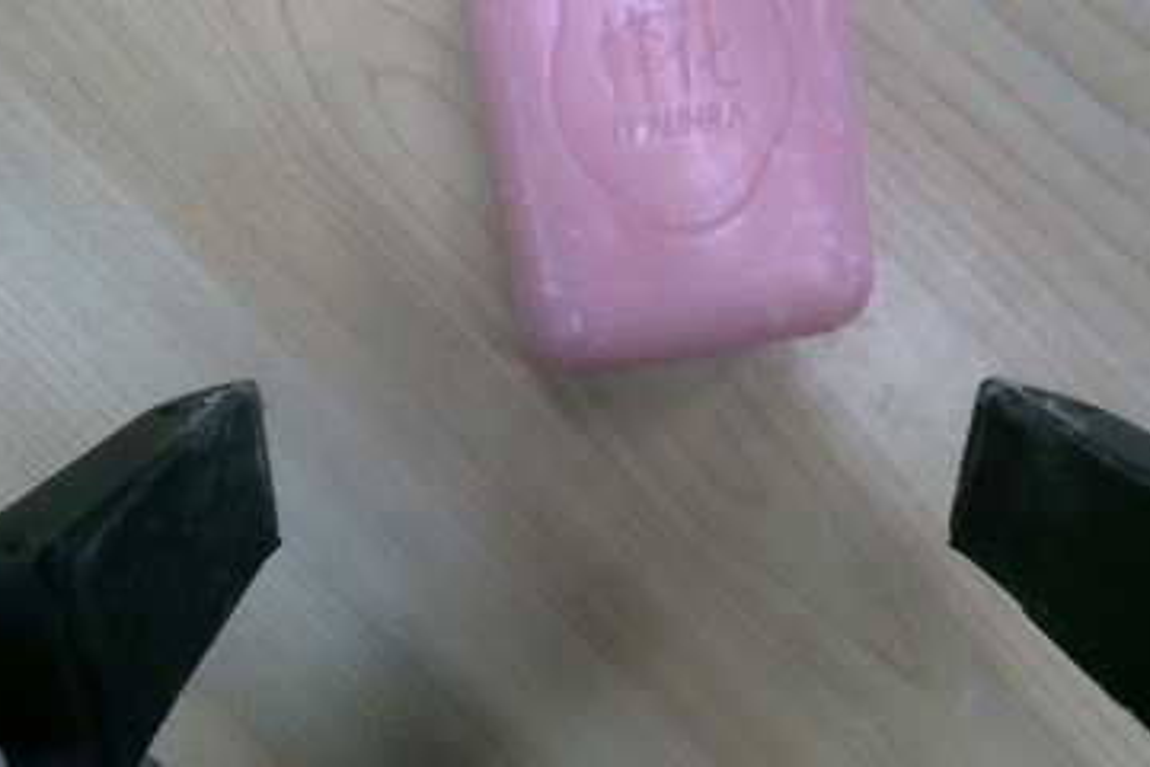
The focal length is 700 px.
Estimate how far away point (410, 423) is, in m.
0.13
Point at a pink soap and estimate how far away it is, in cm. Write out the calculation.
Location: (672, 110)
Edge pixels: (499, 188), (858, 149)
Size in the image = √((858 - 499)² + (188 - 149)²) = 361 px
Actual size ≈ 4.9 cm
Distance = focal length · actual size / size in the image = 700 · 4.9 / 361 = 9.5 cm
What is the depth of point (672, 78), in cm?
9.1
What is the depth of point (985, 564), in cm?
8.5
